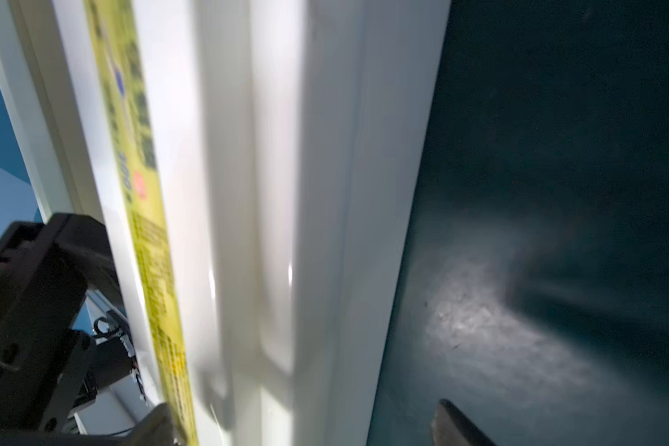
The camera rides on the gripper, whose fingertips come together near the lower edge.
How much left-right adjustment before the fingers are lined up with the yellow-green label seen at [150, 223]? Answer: Left 4 centimetres.
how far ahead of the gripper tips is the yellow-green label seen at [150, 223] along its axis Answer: 2 centimetres.
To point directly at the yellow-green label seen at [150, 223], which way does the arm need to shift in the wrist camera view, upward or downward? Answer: Up.
